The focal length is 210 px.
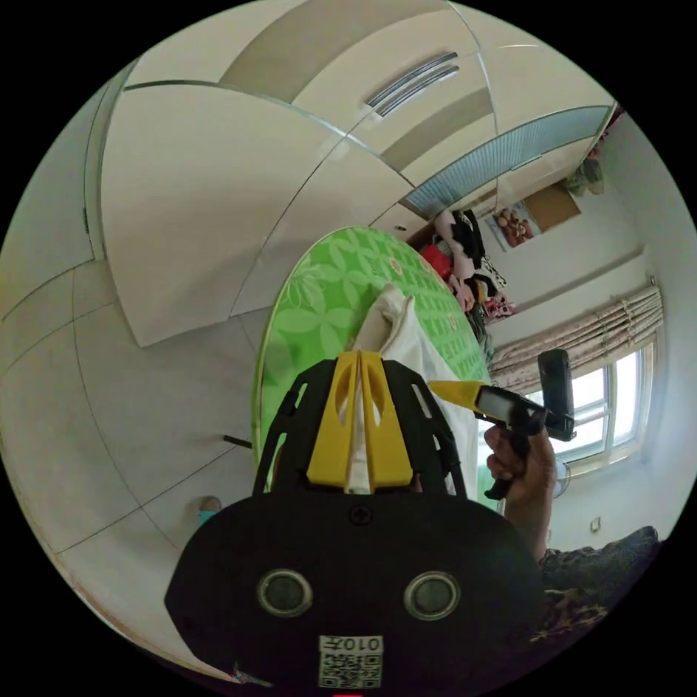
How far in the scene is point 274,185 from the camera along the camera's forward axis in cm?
37.3

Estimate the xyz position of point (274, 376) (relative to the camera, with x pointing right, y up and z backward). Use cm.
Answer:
(-7.2, -2.6, -19.3)

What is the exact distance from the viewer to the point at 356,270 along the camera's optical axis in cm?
35.7

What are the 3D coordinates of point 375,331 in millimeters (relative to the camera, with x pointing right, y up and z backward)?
(38, 24, -290)

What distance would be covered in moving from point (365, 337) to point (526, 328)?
2.176 meters

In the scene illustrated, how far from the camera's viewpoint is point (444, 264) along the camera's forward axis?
1.057 metres

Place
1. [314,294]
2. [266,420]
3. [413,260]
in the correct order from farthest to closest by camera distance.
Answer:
[413,260] → [314,294] → [266,420]

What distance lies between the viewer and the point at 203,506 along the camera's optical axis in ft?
1.904

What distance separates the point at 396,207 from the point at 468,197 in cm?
52.6

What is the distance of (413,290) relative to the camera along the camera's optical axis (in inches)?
19.97

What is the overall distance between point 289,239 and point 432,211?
2.506ft

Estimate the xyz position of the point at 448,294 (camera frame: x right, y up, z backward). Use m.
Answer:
(0.405, 0.220, -0.770)

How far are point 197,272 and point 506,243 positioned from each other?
7.604 ft

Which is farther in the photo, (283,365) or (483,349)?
(483,349)

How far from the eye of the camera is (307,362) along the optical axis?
22.4 cm

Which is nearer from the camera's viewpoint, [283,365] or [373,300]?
[283,365]

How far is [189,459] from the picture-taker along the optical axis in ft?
2.105

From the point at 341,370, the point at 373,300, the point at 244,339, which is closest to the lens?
the point at 341,370

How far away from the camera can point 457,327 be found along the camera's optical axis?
0.698 m

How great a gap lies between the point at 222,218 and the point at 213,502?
102.6 centimetres

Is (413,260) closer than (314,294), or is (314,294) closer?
(314,294)

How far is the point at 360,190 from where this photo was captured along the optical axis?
0.542 meters

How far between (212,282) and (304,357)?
0.587 m
